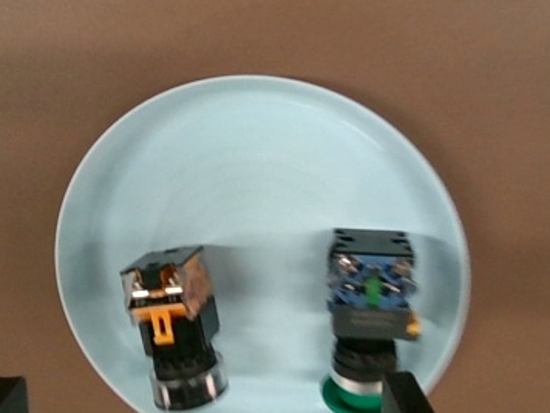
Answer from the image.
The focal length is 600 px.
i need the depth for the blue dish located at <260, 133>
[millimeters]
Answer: ~263 millimeters
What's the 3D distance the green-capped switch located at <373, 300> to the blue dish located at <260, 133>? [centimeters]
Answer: ~8.6 centimeters
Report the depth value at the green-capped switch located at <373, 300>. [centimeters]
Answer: ~25.4 centimeters
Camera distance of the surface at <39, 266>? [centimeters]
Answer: ~30.1 centimeters
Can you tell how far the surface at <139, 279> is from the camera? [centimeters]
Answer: ~25.8 centimeters
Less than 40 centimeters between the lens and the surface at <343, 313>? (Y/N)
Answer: Y
